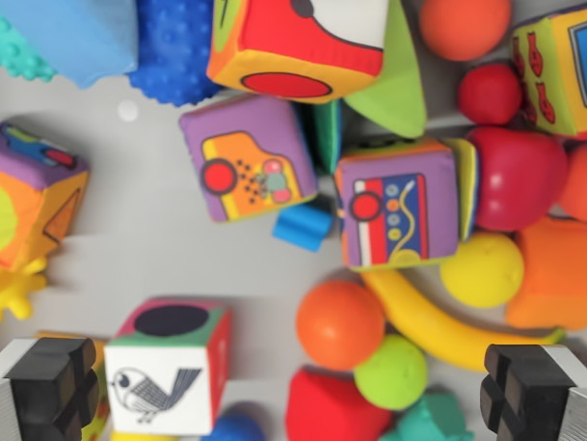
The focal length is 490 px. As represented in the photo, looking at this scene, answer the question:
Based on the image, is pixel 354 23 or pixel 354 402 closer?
pixel 354 23

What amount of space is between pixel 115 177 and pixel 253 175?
0.505 ft

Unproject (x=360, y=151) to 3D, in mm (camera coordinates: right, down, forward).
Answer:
(48, -50, 352)

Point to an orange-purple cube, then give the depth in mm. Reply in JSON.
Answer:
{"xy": [24, 190], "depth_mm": 351}

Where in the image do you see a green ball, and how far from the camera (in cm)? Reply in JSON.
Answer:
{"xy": [391, 372], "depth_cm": 39.5}

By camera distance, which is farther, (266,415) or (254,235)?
(266,415)

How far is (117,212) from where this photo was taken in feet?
1.392

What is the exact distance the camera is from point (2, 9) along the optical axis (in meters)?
0.294

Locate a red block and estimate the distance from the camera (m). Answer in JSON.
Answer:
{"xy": [333, 417], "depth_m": 0.416}

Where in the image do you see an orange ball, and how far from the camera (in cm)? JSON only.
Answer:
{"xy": [339, 323], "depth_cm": 37.3}

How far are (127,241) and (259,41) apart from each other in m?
0.260

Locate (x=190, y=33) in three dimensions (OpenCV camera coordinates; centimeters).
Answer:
(-6.4, -11.6, 30.6)

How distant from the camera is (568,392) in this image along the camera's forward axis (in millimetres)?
89

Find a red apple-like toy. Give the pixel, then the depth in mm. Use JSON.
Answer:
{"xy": [519, 178], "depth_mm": 335}

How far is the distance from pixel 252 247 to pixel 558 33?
0.903 ft

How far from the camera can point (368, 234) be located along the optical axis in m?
0.339

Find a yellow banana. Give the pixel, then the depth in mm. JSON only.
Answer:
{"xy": [439, 325], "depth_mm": 405}

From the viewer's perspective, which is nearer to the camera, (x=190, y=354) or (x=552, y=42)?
(x=552, y=42)

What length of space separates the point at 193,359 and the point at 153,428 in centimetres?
7.1

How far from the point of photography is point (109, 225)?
0.428 meters

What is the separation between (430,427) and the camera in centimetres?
41.1

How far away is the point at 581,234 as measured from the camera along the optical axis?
0.393 m

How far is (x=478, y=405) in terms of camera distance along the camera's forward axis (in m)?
0.461
